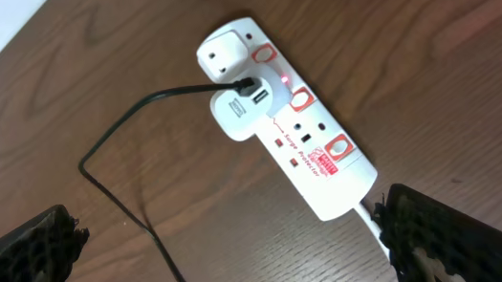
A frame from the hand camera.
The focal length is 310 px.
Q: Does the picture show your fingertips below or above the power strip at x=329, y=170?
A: below
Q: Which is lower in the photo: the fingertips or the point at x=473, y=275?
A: the point at x=473, y=275
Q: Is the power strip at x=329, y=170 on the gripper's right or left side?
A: right
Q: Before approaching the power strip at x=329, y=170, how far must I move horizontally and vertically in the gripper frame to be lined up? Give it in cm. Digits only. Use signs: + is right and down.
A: (9.8, 9.3)
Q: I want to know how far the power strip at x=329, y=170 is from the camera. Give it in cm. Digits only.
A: 27.4
